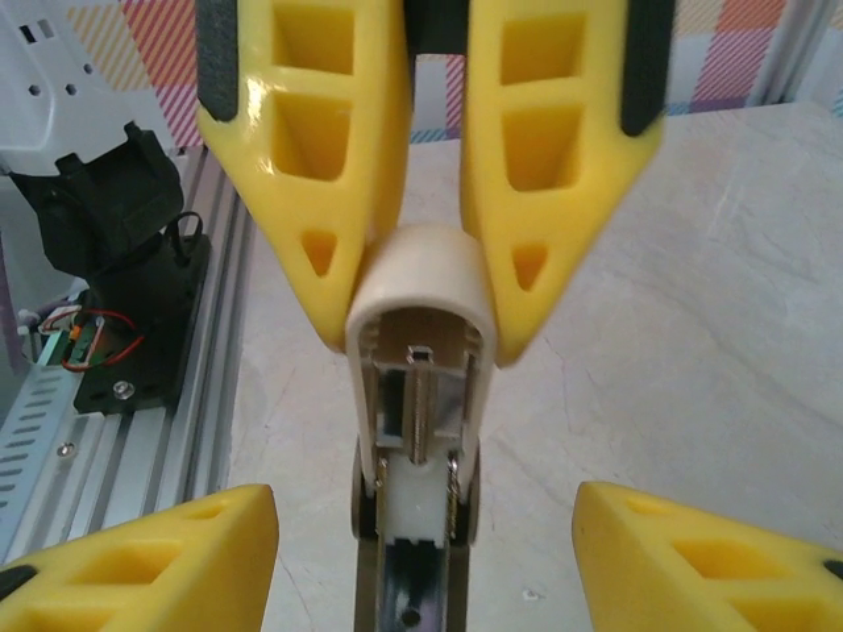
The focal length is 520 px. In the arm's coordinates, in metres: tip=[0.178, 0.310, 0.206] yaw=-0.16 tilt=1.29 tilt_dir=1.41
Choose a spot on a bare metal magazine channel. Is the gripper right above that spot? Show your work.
Bare metal magazine channel: at (415, 586)
Where the gripper would land: (424, 552)
Gap right in the image ≈ -0.002 m
Gap up in the image ≈ -0.004 m
Image right, in the arm's axes = (cos(yaw), sin(yaw)) = (cos(-0.16), sin(-0.16)) = (0.987, -0.159)
Image up, in the arm's axes = (-sin(yaw), cos(yaw)) = (0.159, 0.987)
Move = gap right × image right + gap up × image up = -0.002 × (0.987, -0.159) + (-0.004) × (0.159, 0.987) = (-0.003, -0.004) m
New position = tip + move = (0.178, 0.310) + (-0.003, -0.004) = (0.175, 0.306) m
Length of the move = √((-0.003)² + (-0.004)²) = 0.005 m
Lined up (within 0.02 m)? 0.005 < 0.02, so yes
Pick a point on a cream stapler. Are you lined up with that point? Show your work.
Cream stapler: at (419, 296)
Where the gripper would land: (424, 552)
Gap right in the image ≈ 0.000 m
Gap up in the image ≈ 0.007 m
Image right, in the arm's axes = (cos(yaw), sin(yaw)) = (cos(-0.16), sin(-0.16)) = (0.987, -0.159)
Image up, in the arm's axes = (-sin(yaw), cos(yaw)) = (0.159, 0.987)
Move = gap right × image right + gap up × image up = 0.000 × (0.987, -0.159) + 0.007 × (0.159, 0.987) = (0.001, 0.007) m
New position = tip + move = (0.178, 0.310) + (0.001, 0.007) = (0.179, 0.317) m
Length of the move = √(0.001² + 0.007²) = 0.007 m
Lined up (within 0.02 m)? 0.007 < 0.02, so yes
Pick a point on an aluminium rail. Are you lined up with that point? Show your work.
Aluminium rail: at (125, 435)
Where the gripper would land: (424, 552)
Gap right in the image ≈ -0.200 m
Gap up in the image ≈ 0.156 m
Image right, in the arm's axes = (cos(yaw), sin(yaw)) = (cos(-0.16), sin(-0.16)) = (0.987, -0.159)
Image up, in the arm's axes = (-sin(yaw), cos(yaw)) = (0.159, 0.987)
Move = gap right × image right + gap up × image up = -0.200 × (0.987, -0.159) + 0.156 × (0.159, 0.987) = (-0.173, 0.186) m
New position = tip + move = (0.178, 0.310) + (-0.173, 0.186) = (0.005, 0.496) m
Length of the move = √((-0.173)² + 0.186²) = 0.254 m
Lined up (within 0.02 m)? 0.254 ≥ 0.02, so no
